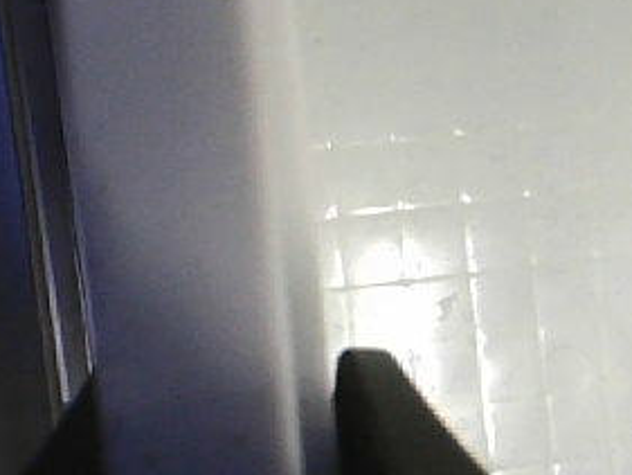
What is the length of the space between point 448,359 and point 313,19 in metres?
0.100

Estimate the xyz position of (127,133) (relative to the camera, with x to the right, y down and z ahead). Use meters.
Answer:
(-0.015, -0.008, 0.088)

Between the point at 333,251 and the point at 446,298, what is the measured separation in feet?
0.108

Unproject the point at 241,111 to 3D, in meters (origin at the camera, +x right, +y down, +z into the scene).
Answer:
(-0.006, -0.010, 0.089)

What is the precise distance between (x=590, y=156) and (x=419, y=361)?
2.89 inches

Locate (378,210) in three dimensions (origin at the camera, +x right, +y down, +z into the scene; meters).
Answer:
(0.017, -0.007, 0.303)

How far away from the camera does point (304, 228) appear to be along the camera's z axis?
3.79 inches

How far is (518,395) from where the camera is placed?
311 millimetres

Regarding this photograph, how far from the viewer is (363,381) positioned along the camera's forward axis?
11.0cm

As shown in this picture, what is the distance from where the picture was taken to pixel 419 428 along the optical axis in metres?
0.101

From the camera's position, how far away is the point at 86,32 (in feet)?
0.288

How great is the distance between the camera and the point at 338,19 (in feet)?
0.973

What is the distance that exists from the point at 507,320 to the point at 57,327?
0.424ft

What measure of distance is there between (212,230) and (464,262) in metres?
0.223

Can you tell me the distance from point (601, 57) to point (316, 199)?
0.292ft

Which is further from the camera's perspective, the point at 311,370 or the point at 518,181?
the point at 518,181

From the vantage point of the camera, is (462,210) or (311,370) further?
(462,210)

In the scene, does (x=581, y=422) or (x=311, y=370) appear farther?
(x=581, y=422)

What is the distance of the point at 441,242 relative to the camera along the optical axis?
1.000ft

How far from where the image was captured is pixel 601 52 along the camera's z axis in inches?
12.31

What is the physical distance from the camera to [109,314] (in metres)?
0.089
